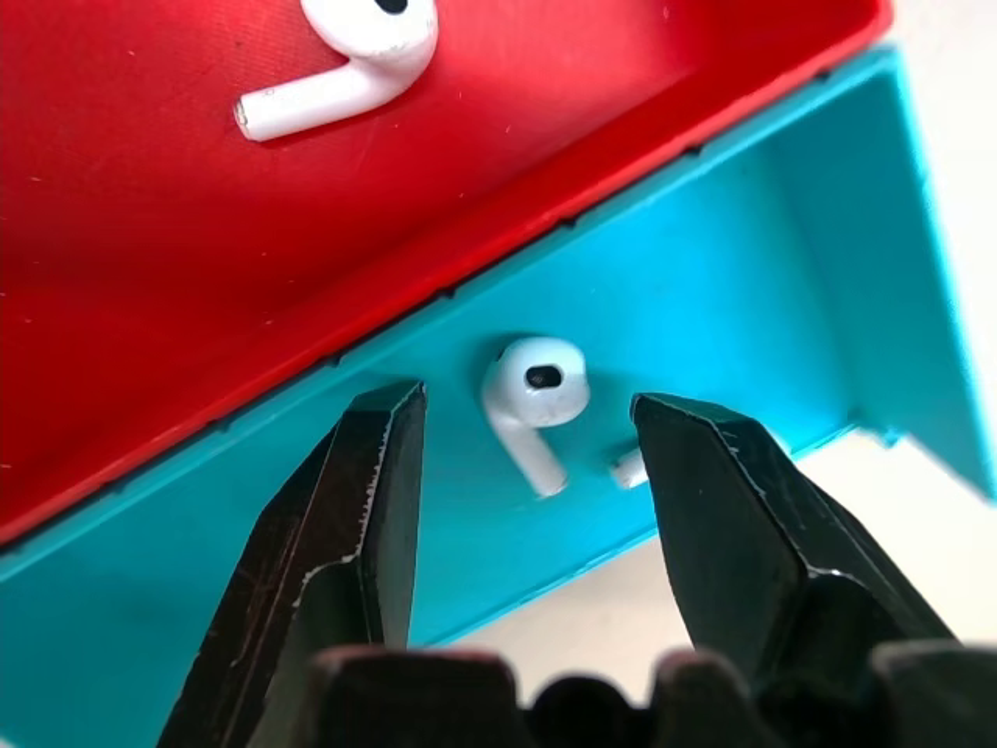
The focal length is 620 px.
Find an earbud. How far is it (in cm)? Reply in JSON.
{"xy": [535, 388], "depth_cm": 10.2}
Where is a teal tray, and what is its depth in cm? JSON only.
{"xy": [764, 279], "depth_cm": 10.7}
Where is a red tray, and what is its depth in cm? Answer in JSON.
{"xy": [189, 264], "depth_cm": 9.9}
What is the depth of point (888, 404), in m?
0.108
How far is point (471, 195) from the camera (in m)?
0.100
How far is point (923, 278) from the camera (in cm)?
8.0
